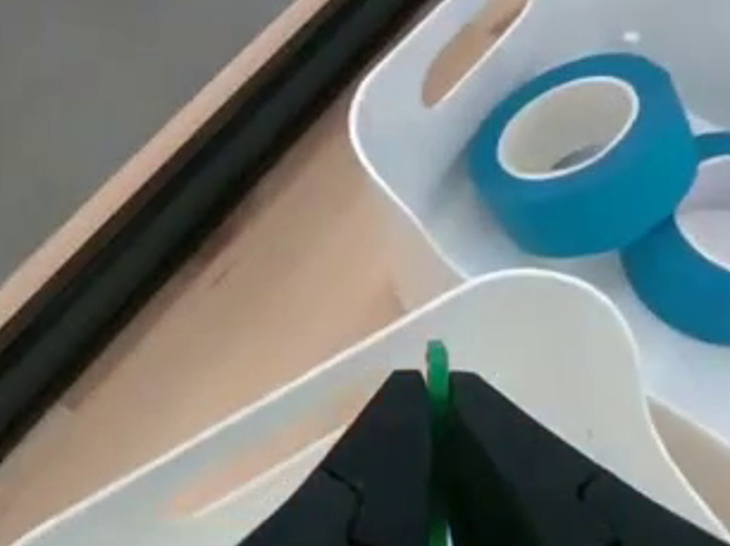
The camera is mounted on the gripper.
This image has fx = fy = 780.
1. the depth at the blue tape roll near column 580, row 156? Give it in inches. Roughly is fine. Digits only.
9
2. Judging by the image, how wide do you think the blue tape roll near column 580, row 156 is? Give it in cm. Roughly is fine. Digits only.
6
